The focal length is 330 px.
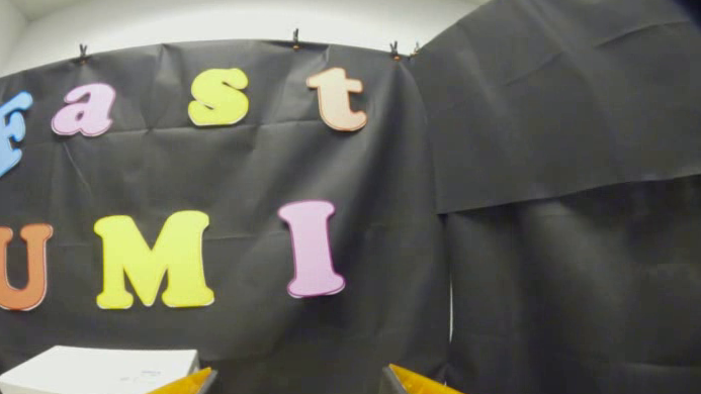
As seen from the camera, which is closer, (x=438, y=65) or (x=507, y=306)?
(x=507, y=306)

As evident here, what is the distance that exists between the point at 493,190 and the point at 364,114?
490 mm

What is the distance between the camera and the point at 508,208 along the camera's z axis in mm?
807

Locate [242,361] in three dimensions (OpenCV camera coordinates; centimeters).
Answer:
(-27.8, 49.9, 73.3)

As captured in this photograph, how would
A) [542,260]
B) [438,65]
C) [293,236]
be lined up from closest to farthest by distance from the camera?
[542,260] → [293,236] → [438,65]

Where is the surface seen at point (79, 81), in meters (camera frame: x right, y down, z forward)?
(-0.858, -0.505, 0.749)

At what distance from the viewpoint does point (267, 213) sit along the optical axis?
2.882 ft

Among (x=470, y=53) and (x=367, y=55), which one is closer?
(x=470, y=53)

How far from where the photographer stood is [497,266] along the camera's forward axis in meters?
0.829

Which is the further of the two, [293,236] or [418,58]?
[418,58]

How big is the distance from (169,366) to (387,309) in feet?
2.118

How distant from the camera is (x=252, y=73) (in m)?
0.974

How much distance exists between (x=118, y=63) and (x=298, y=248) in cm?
93.5

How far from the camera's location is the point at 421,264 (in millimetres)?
982

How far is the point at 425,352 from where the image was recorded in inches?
36.55

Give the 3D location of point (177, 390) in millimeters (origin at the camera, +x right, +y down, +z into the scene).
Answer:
(-69, 90, 97)

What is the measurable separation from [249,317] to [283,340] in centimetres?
12.4

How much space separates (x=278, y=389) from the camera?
0.749 m

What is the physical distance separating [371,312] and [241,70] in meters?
0.966

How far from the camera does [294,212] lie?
0.885 metres

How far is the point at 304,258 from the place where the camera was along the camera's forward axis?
858mm

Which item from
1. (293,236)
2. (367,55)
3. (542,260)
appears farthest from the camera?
(367,55)

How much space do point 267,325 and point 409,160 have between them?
2.380ft
